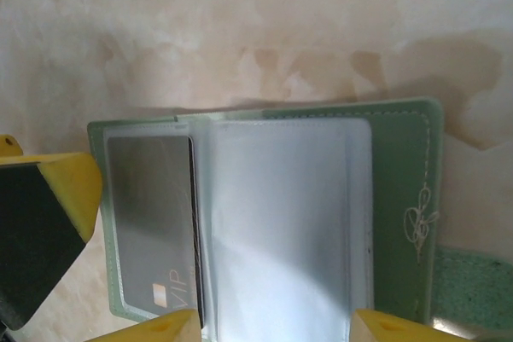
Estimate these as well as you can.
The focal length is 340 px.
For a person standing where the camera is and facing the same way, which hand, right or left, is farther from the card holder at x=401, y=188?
left
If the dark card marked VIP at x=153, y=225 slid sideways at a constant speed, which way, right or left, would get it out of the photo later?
right
